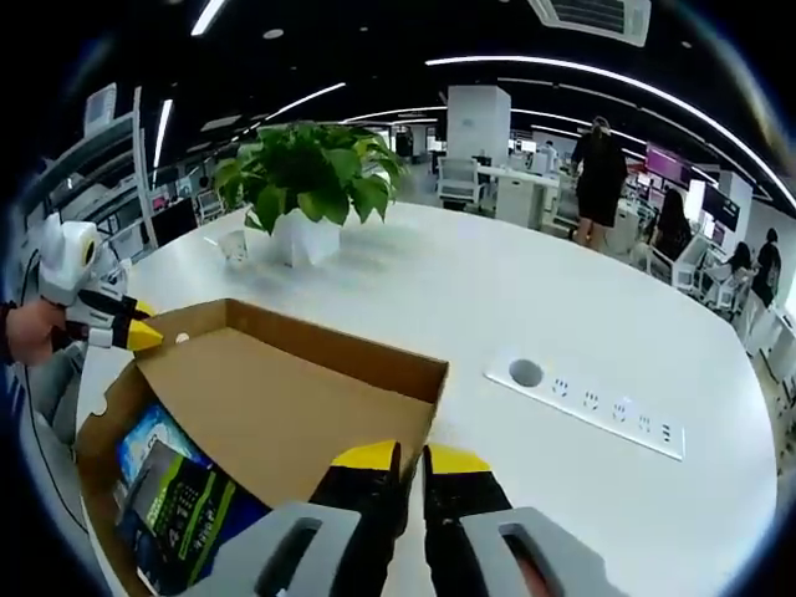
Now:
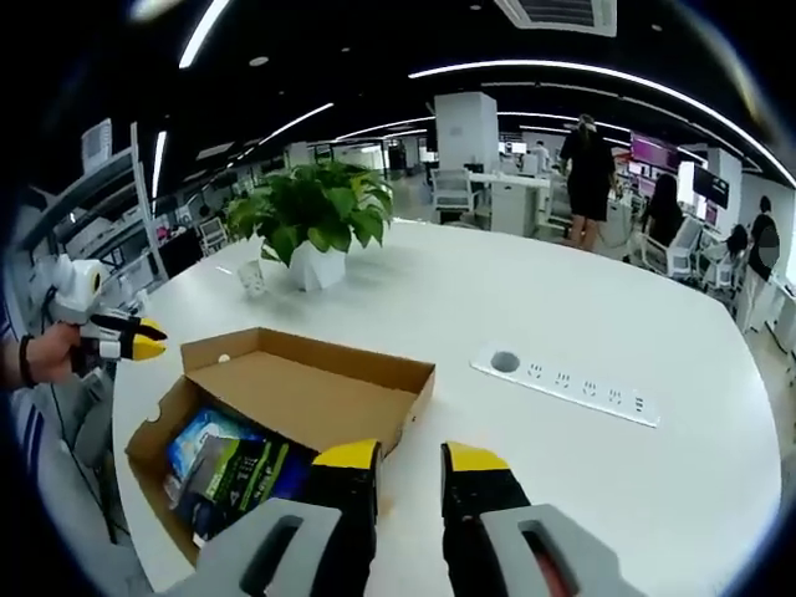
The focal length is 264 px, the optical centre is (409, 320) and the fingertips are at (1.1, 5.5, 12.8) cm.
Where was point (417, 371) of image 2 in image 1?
[425, 370]
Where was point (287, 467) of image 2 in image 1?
[234, 514]
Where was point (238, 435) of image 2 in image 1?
[183, 450]
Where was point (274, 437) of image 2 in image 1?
[216, 468]
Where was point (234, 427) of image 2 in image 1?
[180, 437]
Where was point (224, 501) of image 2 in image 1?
[163, 538]
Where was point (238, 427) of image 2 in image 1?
[184, 438]
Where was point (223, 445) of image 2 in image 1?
[169, 458]
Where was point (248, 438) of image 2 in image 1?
[192, 458]
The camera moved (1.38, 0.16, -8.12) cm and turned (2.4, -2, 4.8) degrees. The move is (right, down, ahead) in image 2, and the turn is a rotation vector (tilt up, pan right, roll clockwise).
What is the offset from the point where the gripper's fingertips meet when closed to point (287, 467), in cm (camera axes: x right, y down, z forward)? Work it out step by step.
Match in image 1: (234, 514)
Lens distortion: too large to triangulate
Depth by eye ≈ 16.9 cm
Right of the camera ≈ -9.7 cm
Down from the camera ≈ 11.6 cm
Offset = (right, down, depth) − fingertips = (-9.7, 11.6, 16.9) − (1.1, 5.5, 12.8) = (-10.8, 6.1, 4.1) cm
Between the fingers? no
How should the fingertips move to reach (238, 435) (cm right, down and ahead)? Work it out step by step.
Match in image 1: (183, 450)
Lens distortion: too large to triangulate
Depth by eye ≈ 21.6 cm
Right of the camera ≈ -18.2 cm
Down from the camera ≈ 12.3 cm
Offset = (right, down, depth) − fingertips = (-18.2, 12.3, 21.6) − (1.1, 5.5, 12.8) = (-19.3, 6.8, 8.8) cm
Between the fingers? no
